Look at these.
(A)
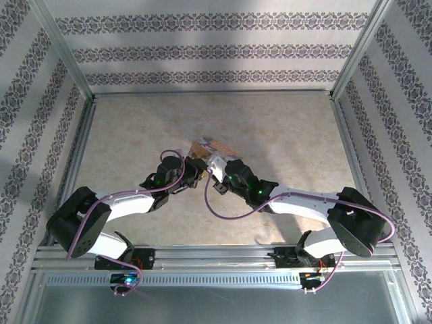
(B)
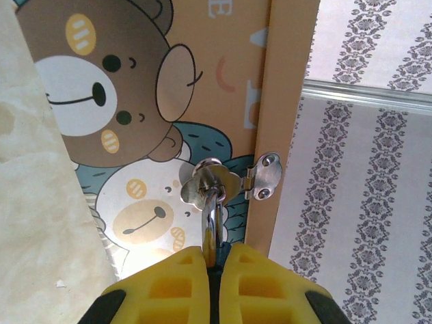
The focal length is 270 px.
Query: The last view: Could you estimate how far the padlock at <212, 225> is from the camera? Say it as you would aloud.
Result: Eighty-seven millimetres.
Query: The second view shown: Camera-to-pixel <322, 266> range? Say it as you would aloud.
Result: Six hundred fifty-two millimetres.
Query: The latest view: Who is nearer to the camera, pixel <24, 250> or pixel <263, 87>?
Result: Pixel <263, 87>.
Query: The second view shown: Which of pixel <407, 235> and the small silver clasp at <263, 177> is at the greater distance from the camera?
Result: Pixel <407, 235>.
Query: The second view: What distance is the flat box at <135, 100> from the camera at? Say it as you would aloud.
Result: Eighty-seven millimetres.
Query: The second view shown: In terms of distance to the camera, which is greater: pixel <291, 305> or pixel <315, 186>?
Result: Pixel <315, 186>.
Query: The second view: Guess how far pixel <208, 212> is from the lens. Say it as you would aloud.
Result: Eighty-nine millimetres.
